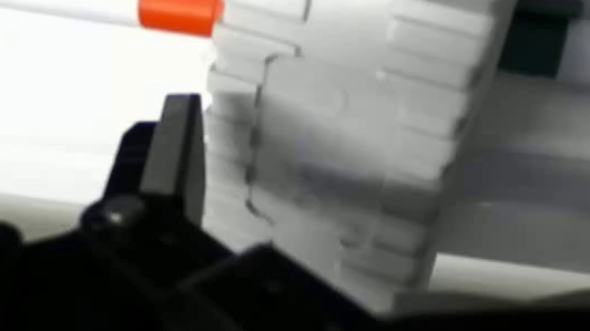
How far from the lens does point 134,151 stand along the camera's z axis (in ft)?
0.477

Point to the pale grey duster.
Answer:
(367,26)

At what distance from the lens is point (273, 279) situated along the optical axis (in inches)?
3.91

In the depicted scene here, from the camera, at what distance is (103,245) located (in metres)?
0.115

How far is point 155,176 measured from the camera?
133 mm
